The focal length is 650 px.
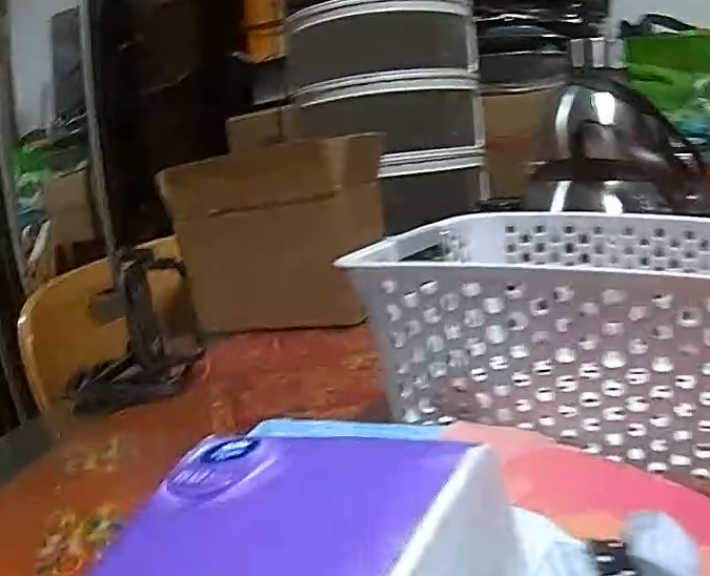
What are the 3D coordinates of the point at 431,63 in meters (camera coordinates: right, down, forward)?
(0.083, -0.281, 0.761)

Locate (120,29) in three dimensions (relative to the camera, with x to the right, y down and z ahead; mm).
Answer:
(-448, -517, 1117)

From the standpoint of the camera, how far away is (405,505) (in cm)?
16.5

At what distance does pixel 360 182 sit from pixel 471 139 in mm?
207

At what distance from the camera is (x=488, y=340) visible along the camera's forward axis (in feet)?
1.028

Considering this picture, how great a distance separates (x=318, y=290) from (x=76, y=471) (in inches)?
12.66

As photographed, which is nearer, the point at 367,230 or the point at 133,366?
the point at 133,366

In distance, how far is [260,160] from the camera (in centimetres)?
66.5

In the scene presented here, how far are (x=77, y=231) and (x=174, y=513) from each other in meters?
1.782

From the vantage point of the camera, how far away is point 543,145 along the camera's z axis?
61.2cm

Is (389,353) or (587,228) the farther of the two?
(587,228)

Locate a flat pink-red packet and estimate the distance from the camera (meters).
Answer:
[624, 490], 0.245 meters

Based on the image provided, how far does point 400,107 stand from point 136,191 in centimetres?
62.8

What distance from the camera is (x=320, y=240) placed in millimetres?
668

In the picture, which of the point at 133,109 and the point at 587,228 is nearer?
the point at 587,228

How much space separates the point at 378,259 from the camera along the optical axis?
0.387m

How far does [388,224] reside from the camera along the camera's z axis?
0.798 metres

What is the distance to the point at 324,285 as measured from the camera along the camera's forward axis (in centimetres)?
68.1
